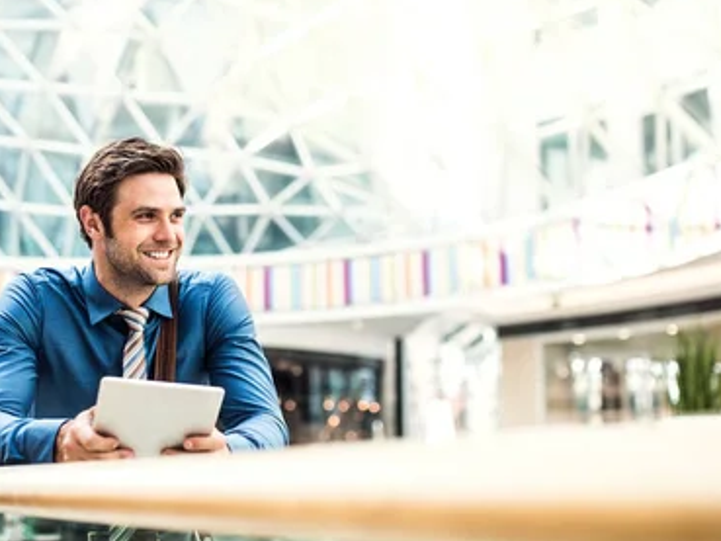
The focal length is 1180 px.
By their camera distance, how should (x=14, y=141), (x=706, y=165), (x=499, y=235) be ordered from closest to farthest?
(x=706, y=165) → (x=499, y=235) → (x=14, y=141)

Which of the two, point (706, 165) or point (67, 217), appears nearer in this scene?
point (706, 165)

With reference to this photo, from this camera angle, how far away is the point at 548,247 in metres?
22.4

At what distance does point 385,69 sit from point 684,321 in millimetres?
8834

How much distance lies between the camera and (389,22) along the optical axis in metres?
25.6

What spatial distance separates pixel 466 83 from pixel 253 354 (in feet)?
75.0

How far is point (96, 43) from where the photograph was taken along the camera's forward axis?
27.9 metres

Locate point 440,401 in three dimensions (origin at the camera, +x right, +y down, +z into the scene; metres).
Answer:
(1.86, 3.06, 27.81)

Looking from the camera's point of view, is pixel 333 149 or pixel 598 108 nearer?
pixel 598 108

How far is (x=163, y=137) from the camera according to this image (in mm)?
30291

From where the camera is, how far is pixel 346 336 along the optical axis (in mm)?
28019

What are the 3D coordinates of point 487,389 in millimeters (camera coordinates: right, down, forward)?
(2918, 2747, 27479)

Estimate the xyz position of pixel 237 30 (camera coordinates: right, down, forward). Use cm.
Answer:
(-292, -571, 2778)

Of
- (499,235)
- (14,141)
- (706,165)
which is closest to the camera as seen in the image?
(706,165)

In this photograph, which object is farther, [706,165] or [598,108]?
[598,108]

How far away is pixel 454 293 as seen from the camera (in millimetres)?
24528

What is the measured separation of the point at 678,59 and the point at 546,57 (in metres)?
3.37

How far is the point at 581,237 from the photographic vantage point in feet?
71.2

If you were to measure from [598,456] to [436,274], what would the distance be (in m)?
24.3

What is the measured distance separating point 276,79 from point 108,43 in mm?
4148

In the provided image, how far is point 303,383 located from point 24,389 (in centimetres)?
2590

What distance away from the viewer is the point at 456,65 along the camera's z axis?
25.6 m

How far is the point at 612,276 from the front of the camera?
20.8 meters
